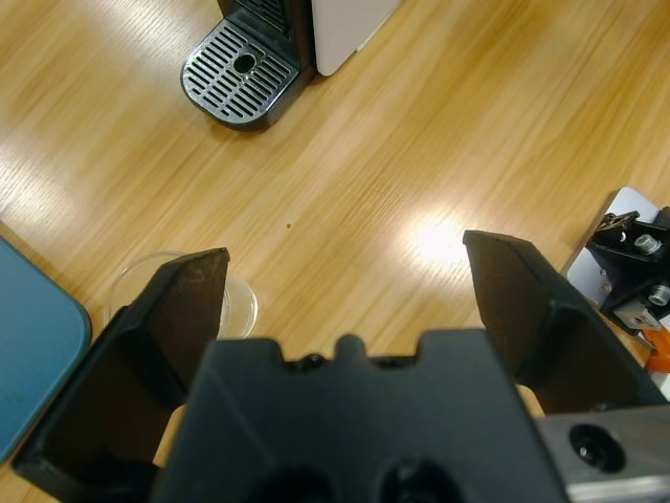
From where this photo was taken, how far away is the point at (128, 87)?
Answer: approx. 0.280 meters
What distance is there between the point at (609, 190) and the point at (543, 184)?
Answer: approx. 0.065 meters
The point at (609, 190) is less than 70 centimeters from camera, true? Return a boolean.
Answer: true
